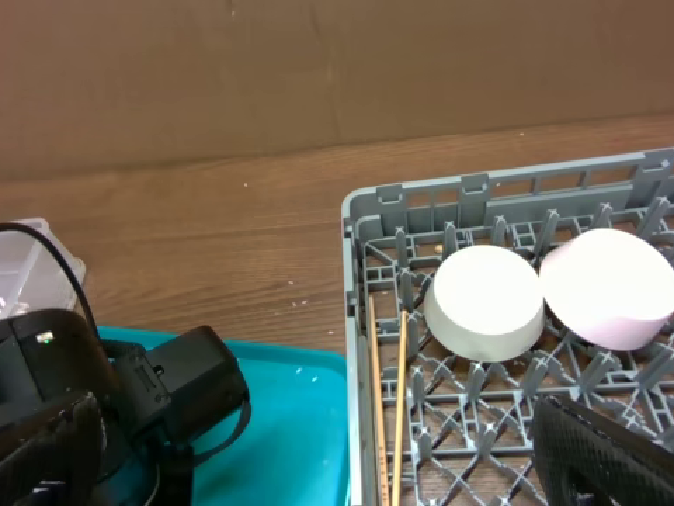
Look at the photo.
the small white bowl at 485,294 width (m): 0.108
